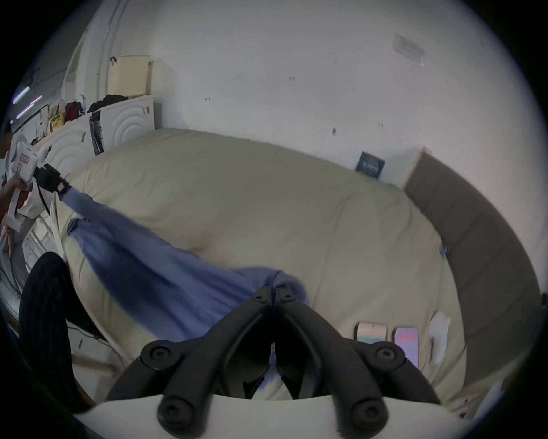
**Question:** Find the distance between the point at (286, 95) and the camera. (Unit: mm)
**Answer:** about 830 mm

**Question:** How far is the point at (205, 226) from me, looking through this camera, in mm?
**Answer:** about 355 mm

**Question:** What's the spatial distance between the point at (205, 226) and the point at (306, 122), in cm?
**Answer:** about 91.7 cm

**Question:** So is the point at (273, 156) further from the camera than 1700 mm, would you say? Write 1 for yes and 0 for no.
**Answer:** 0

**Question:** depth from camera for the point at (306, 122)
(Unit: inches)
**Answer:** about 35.6 in

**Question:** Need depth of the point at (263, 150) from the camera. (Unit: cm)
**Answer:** about 82.4 cm

